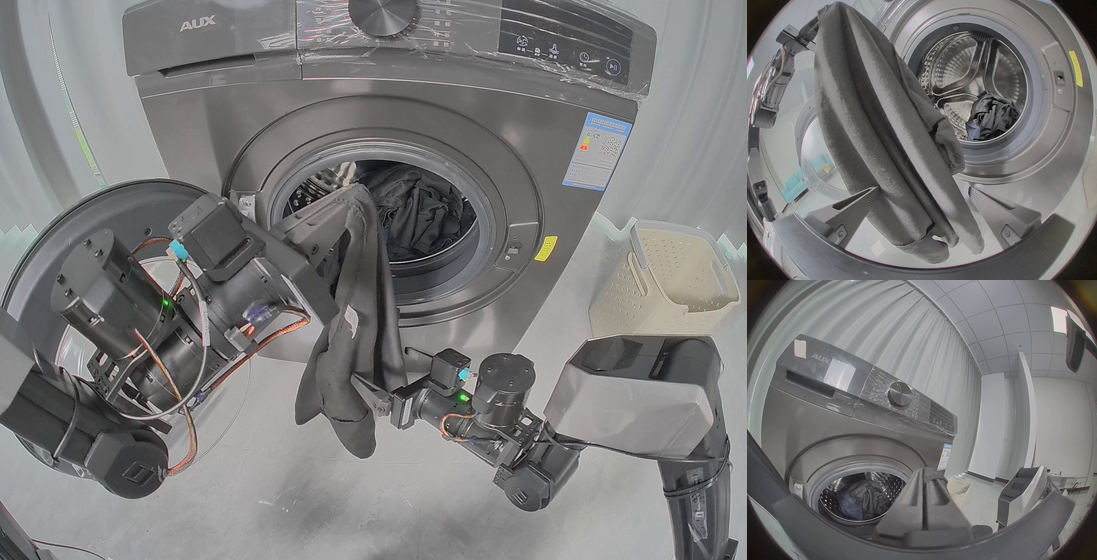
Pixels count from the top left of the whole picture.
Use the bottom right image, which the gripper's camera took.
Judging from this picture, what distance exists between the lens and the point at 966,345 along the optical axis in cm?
182.0

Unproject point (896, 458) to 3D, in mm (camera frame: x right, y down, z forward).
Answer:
(-67, 104, 235)

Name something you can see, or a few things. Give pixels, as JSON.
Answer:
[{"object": "tiled ceiling", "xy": [1010, 320]}]

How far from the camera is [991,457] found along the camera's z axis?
1.840m

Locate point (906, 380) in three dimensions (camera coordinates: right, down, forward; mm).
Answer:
(-147, -367, 854)

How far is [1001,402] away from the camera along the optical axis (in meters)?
2.018

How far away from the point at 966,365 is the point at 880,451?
227.3 cm

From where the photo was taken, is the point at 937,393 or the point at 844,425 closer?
the point at 844,425

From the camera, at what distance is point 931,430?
29.2cm

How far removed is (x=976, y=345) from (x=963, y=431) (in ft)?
6.908

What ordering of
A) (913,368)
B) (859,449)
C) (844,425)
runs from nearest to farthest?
1. (844,425)
2. (859,449)
3. (913,368)

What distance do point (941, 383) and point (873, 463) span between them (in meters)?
1.215

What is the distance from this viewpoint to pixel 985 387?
7.986 ft

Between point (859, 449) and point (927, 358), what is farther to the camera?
point (927, 358)

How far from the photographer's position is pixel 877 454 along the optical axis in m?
0.203

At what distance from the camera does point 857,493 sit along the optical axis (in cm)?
29.0

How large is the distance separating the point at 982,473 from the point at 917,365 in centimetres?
257.2

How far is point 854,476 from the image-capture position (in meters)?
0.372
